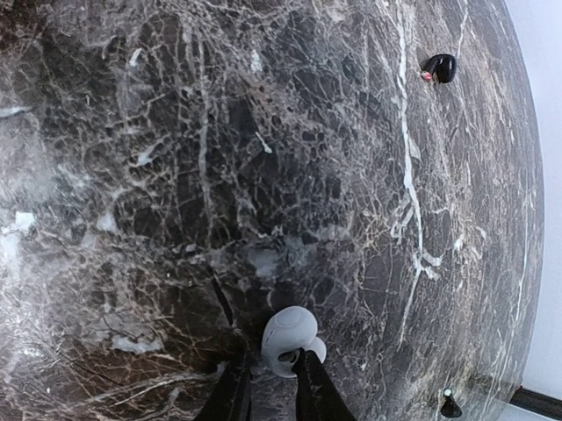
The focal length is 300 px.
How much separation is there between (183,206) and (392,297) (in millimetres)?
106

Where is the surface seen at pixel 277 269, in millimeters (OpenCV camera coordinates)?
(2, 20, 102)

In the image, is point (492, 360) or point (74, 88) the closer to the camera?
point (74, 88)

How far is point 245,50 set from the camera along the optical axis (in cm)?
9.3

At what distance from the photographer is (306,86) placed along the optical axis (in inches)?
4.13

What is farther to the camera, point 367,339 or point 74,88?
point 367,339

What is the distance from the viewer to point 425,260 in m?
0.146

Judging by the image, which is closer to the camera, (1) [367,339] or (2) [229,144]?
(2) [229,144]

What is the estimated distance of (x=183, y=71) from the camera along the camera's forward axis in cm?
8.3

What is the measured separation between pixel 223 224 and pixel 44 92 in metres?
0.068

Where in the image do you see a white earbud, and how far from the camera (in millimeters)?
(289,332), 95 millimeters

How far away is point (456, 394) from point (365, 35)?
0.275 metres

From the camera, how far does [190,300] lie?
0.087 meters

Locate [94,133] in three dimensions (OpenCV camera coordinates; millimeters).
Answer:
(-50, -22, 72)

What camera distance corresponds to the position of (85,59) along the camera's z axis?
6.8cm

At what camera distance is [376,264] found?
12.6 centimetres

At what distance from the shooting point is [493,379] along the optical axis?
25.0 cm

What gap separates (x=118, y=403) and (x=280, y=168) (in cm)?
9.6
